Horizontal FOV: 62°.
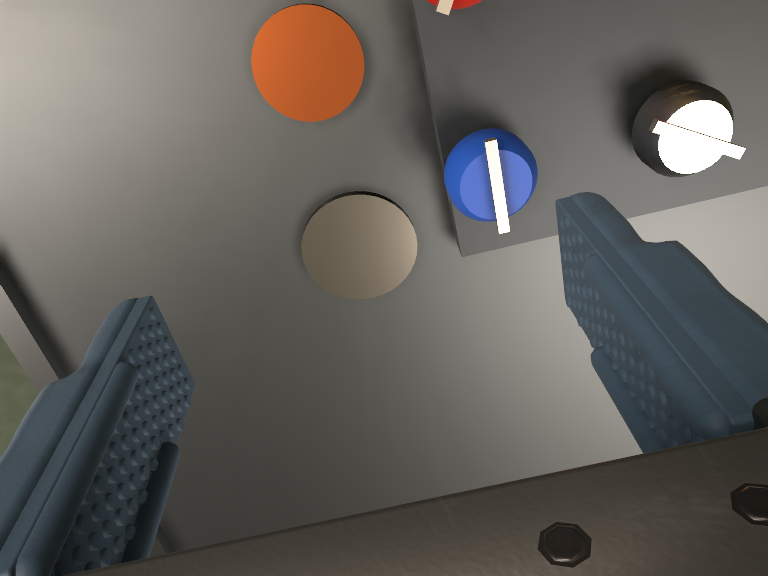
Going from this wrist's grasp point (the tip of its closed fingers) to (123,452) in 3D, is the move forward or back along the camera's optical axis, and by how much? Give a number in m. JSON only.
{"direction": "back", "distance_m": 0.033}

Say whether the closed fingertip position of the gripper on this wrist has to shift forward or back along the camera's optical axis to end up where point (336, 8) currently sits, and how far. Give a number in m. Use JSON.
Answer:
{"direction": "forward", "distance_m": 0.290}

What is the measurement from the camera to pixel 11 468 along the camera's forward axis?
0.103 m

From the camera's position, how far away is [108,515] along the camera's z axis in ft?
0.363

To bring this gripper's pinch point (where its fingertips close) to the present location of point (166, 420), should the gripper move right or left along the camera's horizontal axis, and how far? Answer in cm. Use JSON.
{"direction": "left", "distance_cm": 4.3}

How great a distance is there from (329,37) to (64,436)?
15.43 inches

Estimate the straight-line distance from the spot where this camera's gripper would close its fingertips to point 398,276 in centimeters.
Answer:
38.8

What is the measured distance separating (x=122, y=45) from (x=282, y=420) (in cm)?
35.7

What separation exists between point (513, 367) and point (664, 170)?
0.766ft

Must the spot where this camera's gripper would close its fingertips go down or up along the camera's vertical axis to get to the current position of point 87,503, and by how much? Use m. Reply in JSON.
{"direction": "down", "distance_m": 0.033}

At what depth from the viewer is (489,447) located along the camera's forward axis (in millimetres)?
655

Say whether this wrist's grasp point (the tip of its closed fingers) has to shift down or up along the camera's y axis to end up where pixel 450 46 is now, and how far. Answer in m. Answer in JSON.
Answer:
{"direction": "up", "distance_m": 0.168}

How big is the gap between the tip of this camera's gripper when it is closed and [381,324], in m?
0.421

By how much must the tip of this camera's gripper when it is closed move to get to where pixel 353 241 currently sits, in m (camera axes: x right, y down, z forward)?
(-0.020, -0.040, 0.369)

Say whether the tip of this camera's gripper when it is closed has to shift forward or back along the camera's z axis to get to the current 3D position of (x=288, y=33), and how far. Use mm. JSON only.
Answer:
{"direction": "forward", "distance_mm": 288}

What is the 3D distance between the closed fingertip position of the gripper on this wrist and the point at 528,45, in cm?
34.8

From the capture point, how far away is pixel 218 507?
674 mm

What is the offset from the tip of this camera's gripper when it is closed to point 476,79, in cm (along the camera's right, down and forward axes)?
(7.0, -14.9, 29.5)

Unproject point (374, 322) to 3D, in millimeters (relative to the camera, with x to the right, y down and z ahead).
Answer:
(-9, 31, 572)

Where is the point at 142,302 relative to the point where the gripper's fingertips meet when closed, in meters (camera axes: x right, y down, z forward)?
(-0.051, 0.001, -0.007)
